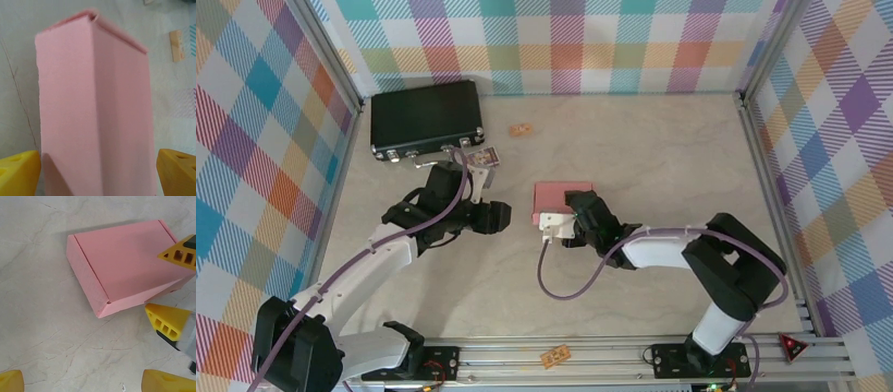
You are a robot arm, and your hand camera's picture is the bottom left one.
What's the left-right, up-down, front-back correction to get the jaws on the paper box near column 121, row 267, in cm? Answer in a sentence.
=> Head 5 cm to the right, 2 cm up and 16 cm forward.
